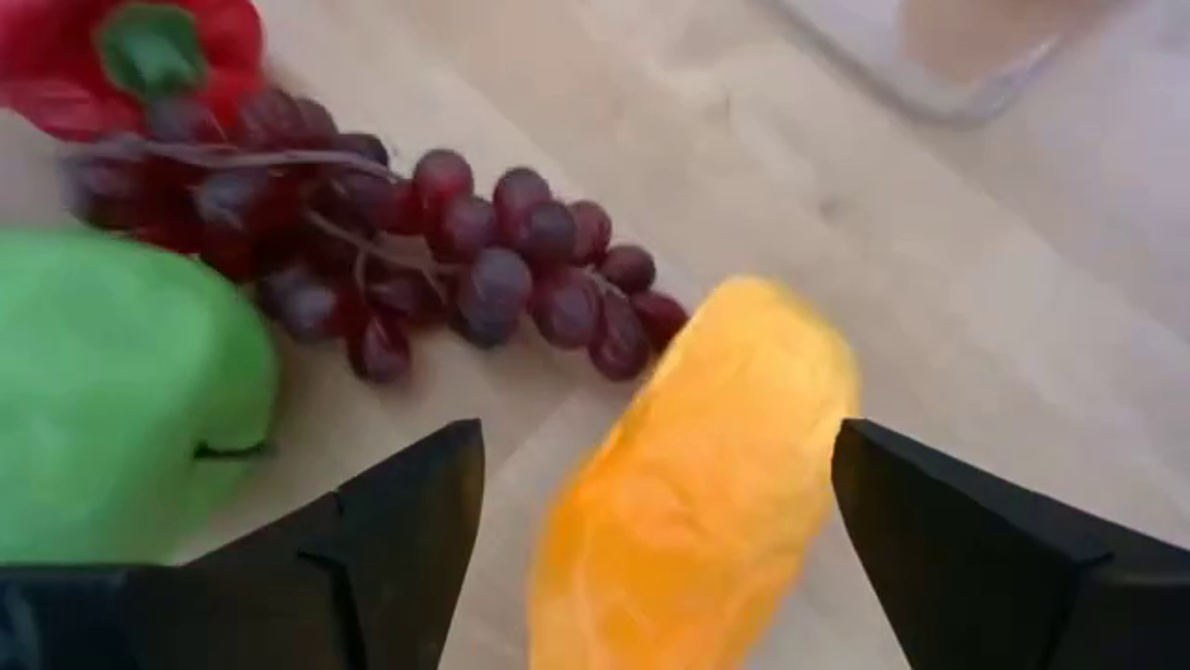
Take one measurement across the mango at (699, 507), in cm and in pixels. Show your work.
True size: about 4.8 cm
Edge pixels: (602, 440), (797, 574)
Apparent size = sqrt((797 - 602)^2 + (574 - 440)^2) = 237 px
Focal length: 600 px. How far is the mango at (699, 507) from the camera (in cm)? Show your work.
Depth = focal length * true size / apparent size = 600 * 4.8 / 237 = 12.2 cm
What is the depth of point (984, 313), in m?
0.182
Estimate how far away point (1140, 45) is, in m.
0.207
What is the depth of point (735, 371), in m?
0.131
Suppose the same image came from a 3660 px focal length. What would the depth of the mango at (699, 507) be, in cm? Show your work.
Depth = focal length * true size / apparent size = 3660 * 4.8 / 237 = 74.1 cm
